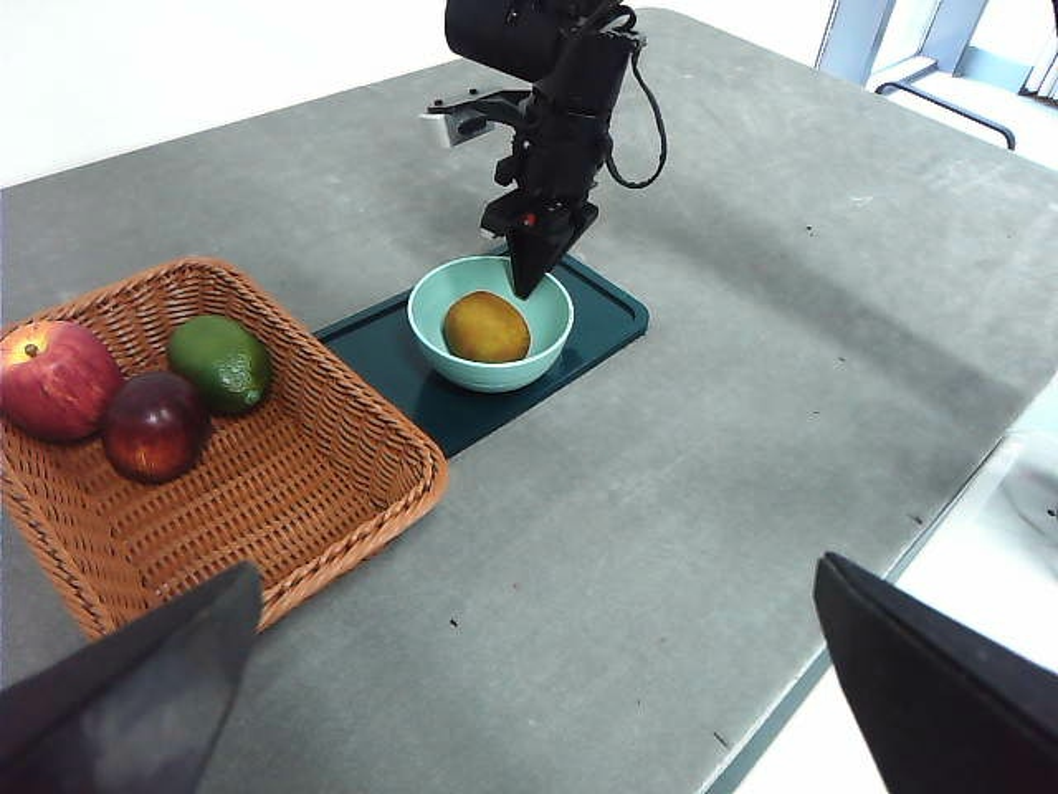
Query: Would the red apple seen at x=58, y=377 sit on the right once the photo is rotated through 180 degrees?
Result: Yes.
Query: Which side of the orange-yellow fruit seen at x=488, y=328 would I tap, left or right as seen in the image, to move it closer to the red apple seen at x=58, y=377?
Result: Right.
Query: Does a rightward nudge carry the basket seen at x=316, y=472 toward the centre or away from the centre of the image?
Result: Toward the centre.
